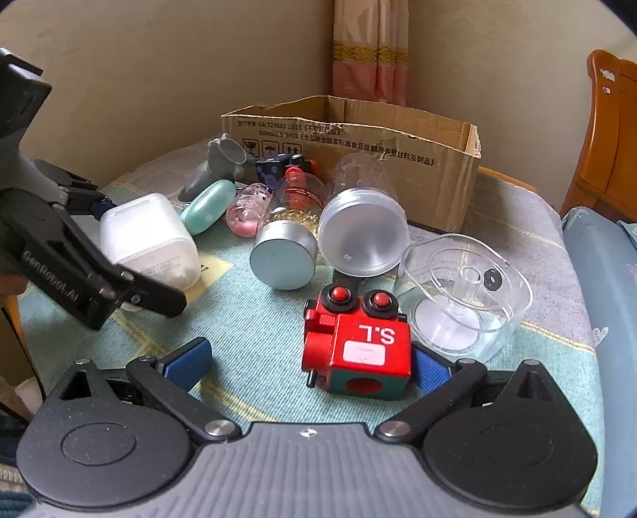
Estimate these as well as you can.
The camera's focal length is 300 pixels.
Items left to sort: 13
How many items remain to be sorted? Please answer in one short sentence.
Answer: There are 13 items left to sort.
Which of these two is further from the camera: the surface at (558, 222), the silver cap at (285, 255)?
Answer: surface at (558, 222)
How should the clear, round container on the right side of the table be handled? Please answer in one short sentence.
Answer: It should be gripped gently by its side wall to avoid cracking or deforming it.
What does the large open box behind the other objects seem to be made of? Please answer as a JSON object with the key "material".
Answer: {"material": "cardboard"}
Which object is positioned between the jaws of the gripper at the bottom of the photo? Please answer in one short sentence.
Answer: A red toy vehicle with black wheels is positioned between the jaws.
